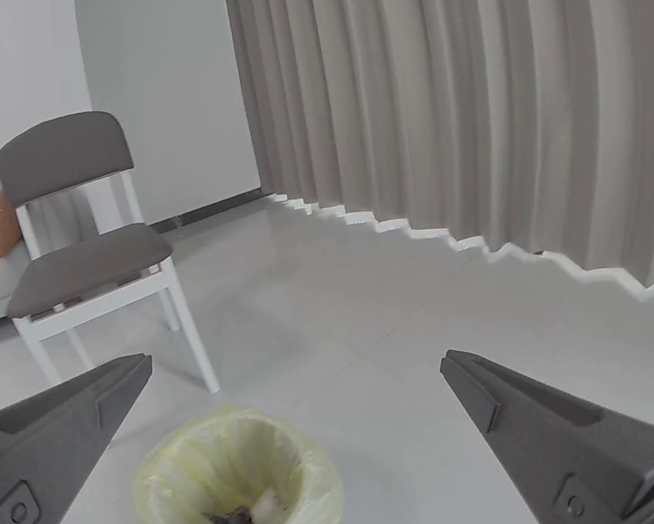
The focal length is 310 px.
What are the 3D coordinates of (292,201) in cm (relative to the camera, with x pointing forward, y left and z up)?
(228.9, 25.7, 44.6)

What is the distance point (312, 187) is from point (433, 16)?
4.164 feet

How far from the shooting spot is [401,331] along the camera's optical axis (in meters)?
0.947

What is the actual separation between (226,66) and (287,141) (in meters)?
0.808

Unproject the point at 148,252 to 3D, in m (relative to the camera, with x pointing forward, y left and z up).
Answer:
(0.601, 0.375, 0.010)

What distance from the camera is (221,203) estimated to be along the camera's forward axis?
7.464 ft

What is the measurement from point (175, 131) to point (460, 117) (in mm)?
1825

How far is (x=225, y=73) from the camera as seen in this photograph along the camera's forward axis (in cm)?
199.1

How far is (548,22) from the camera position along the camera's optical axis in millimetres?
691

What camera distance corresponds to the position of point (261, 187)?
2435 mm

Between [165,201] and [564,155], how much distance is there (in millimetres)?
2260

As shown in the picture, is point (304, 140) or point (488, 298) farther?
point (304, 140)

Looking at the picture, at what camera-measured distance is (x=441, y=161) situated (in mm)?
1275

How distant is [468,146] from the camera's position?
3.674ft

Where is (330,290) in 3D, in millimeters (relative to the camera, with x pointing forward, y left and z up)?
(1201, -13, -108)

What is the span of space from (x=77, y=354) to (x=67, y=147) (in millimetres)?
761

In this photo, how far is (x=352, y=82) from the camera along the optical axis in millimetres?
1421

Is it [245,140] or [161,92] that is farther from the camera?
[245,140]

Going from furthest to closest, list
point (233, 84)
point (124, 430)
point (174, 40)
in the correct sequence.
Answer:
point (233, 84), point (174, 40), point (124, 430)

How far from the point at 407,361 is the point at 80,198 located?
1.589m

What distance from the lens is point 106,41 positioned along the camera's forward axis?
142.0cm

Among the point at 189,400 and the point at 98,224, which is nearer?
the point at 189,400

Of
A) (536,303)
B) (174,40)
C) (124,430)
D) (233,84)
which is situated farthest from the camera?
(233,84)
